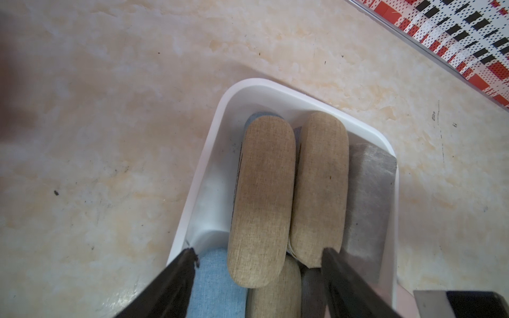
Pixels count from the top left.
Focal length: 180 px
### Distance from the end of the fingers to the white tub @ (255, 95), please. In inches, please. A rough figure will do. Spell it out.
Six inches.

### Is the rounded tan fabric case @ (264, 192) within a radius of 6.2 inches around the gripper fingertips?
Yep.

